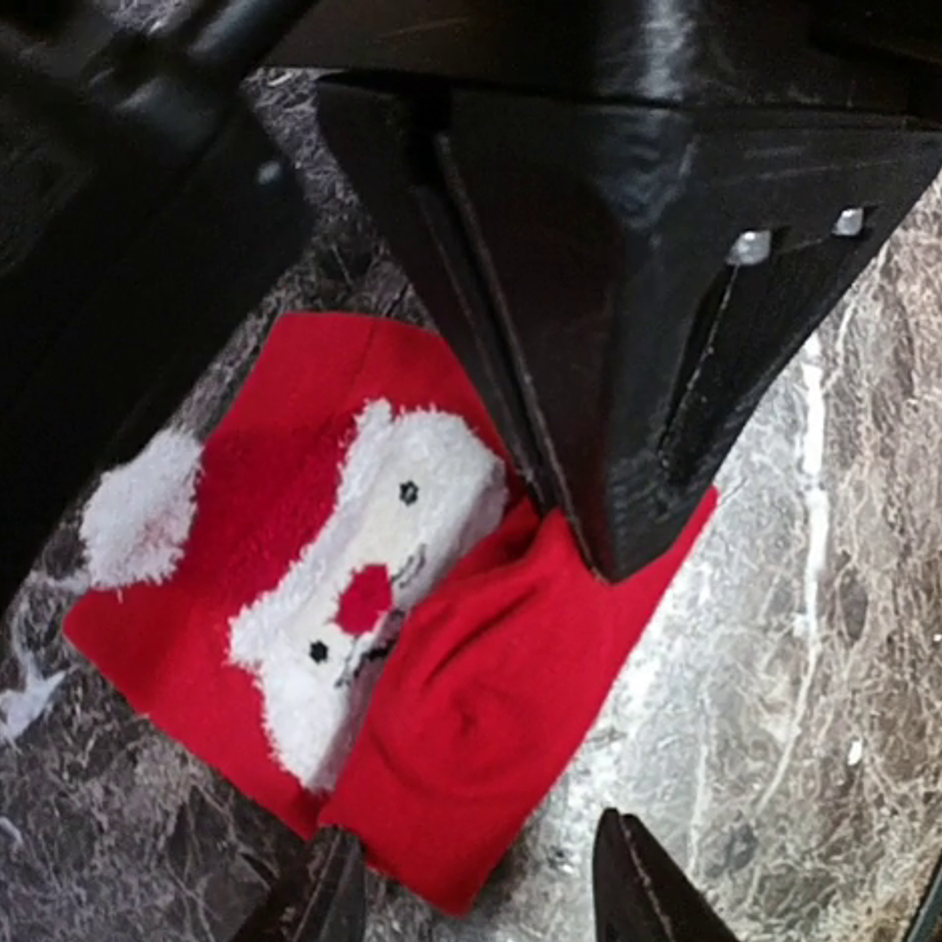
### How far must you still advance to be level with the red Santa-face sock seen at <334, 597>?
approximately 33mm

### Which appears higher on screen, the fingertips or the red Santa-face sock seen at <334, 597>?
the red Santa-face sock seen at <334, 597>

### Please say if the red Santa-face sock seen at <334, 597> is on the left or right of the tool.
left

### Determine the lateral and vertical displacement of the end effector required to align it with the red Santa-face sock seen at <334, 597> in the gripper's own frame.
24mm to the left, 22mm up

